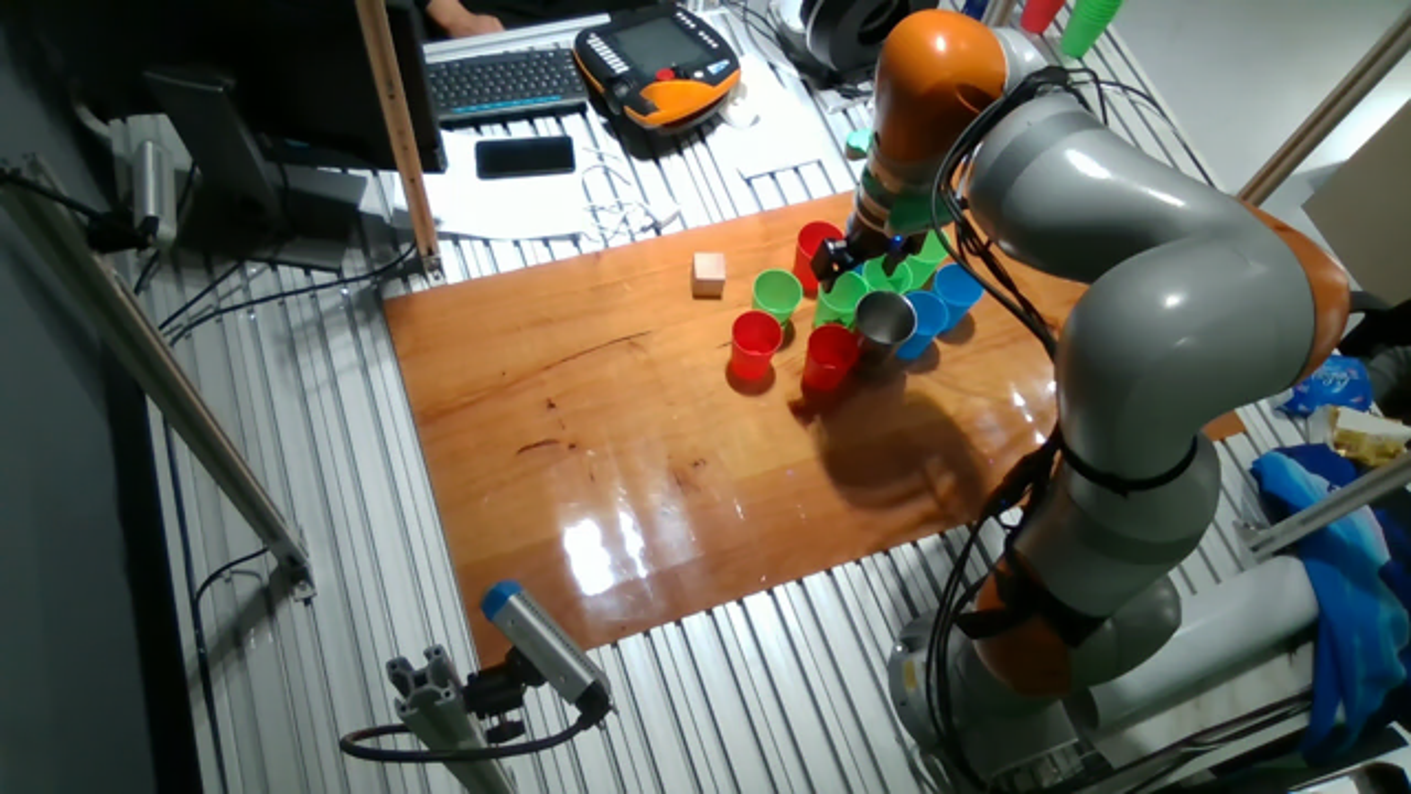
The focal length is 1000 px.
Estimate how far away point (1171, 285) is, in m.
0.708
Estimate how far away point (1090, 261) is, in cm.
83.9
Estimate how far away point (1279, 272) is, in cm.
70.9
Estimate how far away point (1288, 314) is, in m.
0.700
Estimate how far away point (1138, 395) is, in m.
0.712
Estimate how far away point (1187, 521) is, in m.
0.823
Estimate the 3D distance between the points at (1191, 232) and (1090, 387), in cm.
15.4
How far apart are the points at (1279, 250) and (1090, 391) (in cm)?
16.8
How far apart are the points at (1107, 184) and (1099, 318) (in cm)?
15.1
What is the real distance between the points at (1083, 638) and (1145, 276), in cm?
36.5
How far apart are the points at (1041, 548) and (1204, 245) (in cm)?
31.3
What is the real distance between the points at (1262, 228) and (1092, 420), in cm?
19.2
